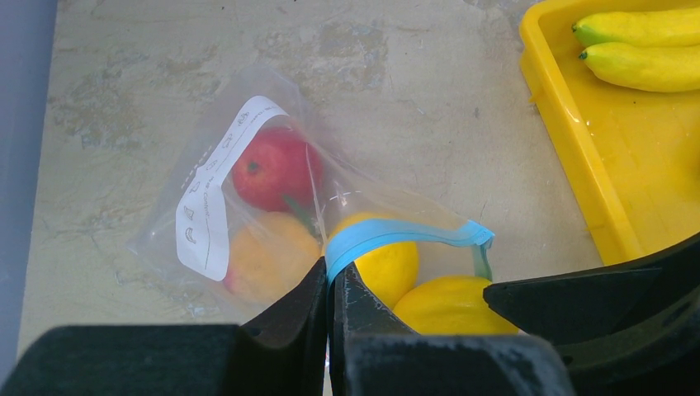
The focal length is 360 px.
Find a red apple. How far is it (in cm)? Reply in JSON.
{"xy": [278, 165], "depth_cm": 28.5}
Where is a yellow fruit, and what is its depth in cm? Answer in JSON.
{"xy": [443, 308], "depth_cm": 21.2}
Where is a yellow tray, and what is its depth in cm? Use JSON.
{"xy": [623, 131], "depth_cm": 31.7}
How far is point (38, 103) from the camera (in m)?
0.408
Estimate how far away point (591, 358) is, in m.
0.088
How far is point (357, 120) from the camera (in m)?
0.354
